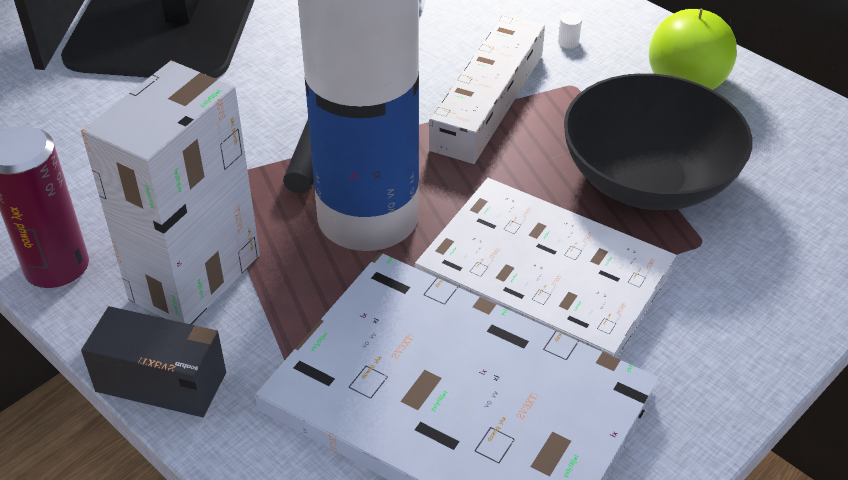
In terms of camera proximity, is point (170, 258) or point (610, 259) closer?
point (170, 258)

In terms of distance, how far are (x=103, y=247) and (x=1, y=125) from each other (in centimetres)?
20.4

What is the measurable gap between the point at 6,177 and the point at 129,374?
0.170 metres

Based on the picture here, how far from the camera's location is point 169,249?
2.660ft

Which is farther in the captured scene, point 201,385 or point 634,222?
point 634,222

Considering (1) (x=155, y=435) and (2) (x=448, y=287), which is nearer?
(1) (x=155, y=435)

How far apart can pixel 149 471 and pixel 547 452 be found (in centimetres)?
94.7

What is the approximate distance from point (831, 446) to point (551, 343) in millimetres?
830

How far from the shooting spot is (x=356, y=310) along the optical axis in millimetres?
865

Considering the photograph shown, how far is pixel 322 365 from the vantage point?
82.7 cm

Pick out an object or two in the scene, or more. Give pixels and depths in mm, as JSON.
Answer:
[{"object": "can", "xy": [39, 209], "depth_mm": 841}, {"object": "box", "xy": [155, 361], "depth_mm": 789}]

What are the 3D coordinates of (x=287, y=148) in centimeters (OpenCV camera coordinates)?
(-12.6, -8.5, 102.8)

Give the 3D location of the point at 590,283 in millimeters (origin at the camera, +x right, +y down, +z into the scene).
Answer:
(133, 35, 888)

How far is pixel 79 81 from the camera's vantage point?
1.097 m

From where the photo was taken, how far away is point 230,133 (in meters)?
0.822

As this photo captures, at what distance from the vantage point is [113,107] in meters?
0.786

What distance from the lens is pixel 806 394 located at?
2.740 ft

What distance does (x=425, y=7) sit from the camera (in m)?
1.189
